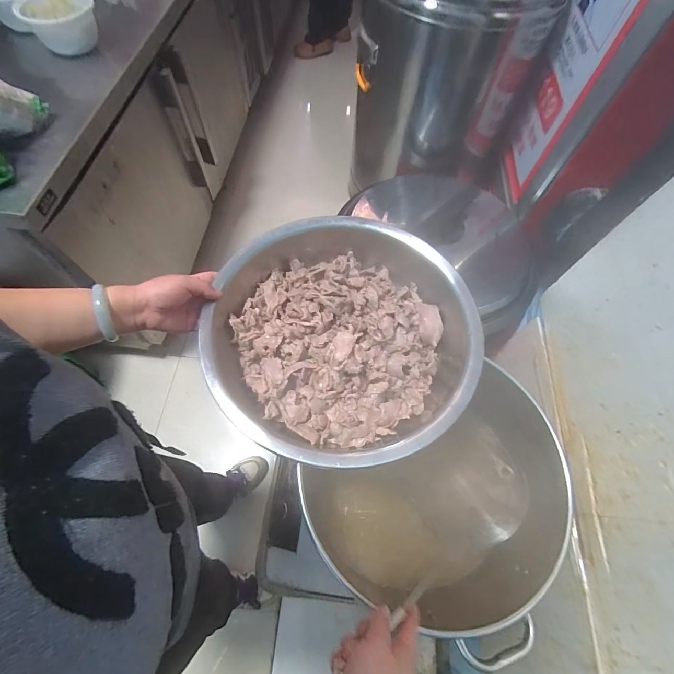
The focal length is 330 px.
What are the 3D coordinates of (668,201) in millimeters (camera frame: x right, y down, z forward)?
(423, -173, 424)

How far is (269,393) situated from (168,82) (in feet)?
4.224

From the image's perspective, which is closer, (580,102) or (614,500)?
(614,500)

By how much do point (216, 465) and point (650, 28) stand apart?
5.336 feet

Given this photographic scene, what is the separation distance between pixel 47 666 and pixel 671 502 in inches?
22.36

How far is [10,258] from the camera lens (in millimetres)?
812

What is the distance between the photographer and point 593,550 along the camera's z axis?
1.598 ft

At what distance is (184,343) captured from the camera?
142.2cm

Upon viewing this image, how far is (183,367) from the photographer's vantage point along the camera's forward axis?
4.736 ft

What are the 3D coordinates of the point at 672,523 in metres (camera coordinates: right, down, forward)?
(0.383, 0.213, 0.380)

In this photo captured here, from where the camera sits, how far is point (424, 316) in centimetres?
52.8

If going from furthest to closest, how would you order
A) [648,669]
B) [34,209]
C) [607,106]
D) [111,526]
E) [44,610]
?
[34,209] → [607,106] → [648,669] → [111,526] → [44,610]

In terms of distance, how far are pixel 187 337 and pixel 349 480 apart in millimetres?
1043

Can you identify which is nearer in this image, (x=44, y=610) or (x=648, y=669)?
(x=44, y=610)

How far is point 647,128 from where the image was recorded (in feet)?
2.029

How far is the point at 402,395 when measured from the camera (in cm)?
48.2

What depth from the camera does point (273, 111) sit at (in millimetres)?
2012

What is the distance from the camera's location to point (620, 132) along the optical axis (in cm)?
62.6

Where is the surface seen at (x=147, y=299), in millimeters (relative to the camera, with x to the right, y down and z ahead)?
(-236, -47, 414)

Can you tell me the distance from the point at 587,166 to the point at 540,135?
0.567ft

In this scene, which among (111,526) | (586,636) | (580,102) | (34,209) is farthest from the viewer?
(34,209)

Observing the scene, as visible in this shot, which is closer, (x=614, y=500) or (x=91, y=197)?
(x=614, y=500)

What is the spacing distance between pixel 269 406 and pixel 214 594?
0.830 metres
